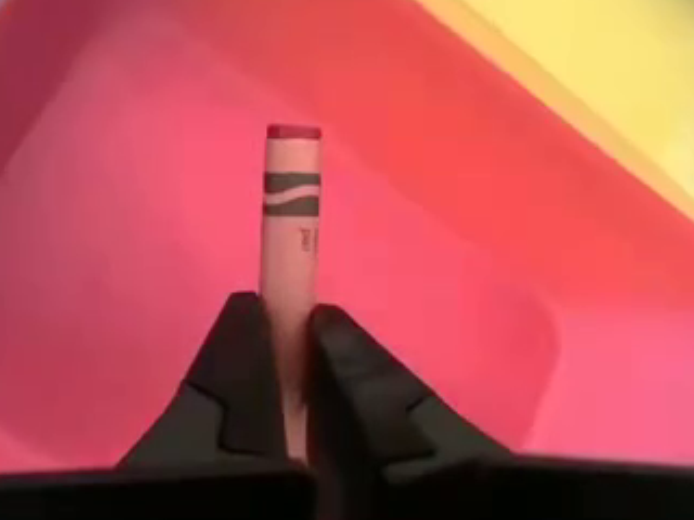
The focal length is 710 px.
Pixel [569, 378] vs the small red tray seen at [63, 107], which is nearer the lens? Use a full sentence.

Of pixel [569, 378] and the small red tray seen at [63, 107], the lower depth value goes to the small red tray seen at [63, 107].

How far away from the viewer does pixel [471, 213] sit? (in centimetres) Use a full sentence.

Pixel [471, 213] lies at roughly 20.2 cm from the camera.

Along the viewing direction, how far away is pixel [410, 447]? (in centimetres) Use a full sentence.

Pixel [410, 447] lies at roughly 6.6 cm from the camera.

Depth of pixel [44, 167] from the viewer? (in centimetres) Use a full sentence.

In this image, the depth of pixel [44, 167] is roughly 15.9 cm.

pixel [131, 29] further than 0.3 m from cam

No

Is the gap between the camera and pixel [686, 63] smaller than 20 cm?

No

